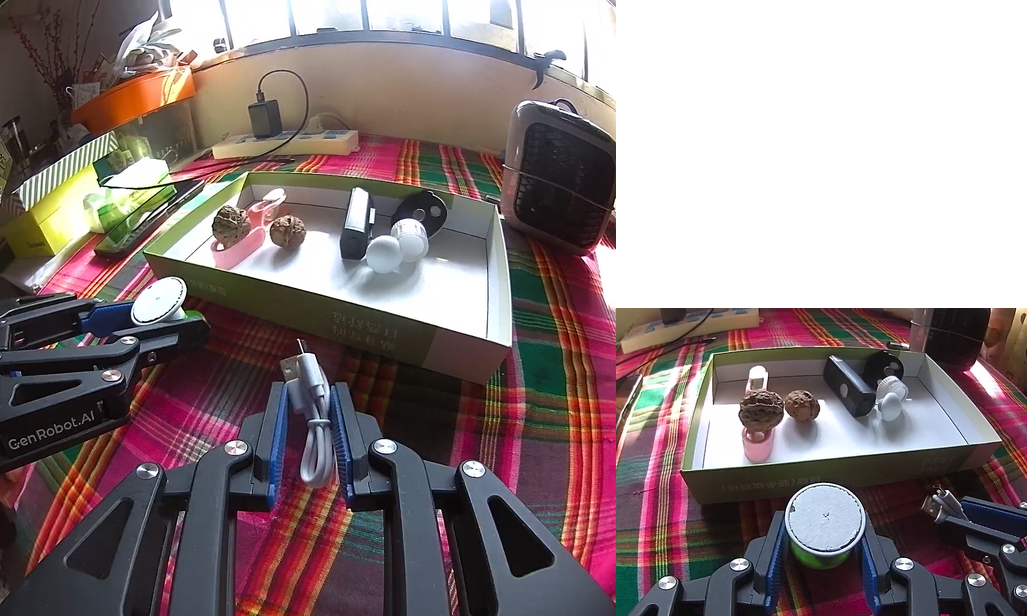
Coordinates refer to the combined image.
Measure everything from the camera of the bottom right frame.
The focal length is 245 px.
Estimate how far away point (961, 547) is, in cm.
11.9
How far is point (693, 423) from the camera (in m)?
0.148
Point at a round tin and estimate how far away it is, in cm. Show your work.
Pixel: (824, 517)
Opposite edges: (787, 532), (865, 517)
Span in pixels = sqrt((865 - 787)**2 + (532 - 517)**2) = 79 px
True span ~ 3.3 cm
Depth = focal length * true span / span in pixels = 245 * 3.3 / 79 = 10.2 cm
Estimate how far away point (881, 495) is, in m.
0.165
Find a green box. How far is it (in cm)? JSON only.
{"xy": [841, 469], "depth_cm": 14.4}
